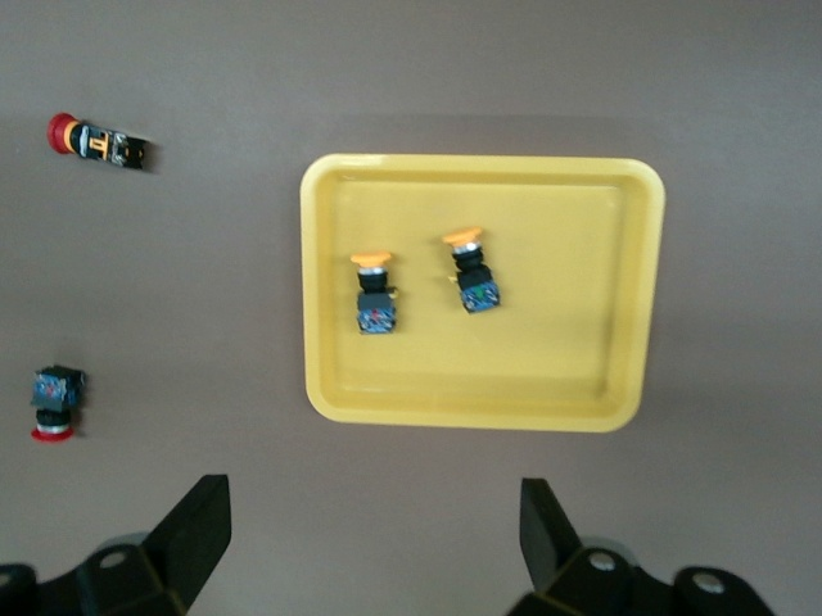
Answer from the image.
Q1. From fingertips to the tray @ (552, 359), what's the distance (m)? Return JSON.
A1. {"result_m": 0.384}

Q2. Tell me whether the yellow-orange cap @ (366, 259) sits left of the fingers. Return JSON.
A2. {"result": true}

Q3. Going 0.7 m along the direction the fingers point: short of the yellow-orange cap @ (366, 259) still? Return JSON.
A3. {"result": false}

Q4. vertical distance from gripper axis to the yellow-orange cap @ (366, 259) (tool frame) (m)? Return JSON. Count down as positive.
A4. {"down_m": -0.071}

